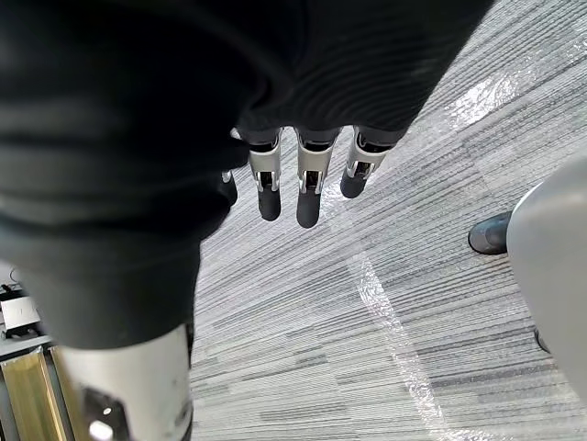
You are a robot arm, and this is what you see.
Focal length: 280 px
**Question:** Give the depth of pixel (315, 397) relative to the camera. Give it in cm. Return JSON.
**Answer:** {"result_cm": 71.3}

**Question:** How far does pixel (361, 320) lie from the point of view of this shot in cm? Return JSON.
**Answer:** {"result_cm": 61.4}

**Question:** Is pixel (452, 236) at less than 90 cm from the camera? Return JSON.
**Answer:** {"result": true}

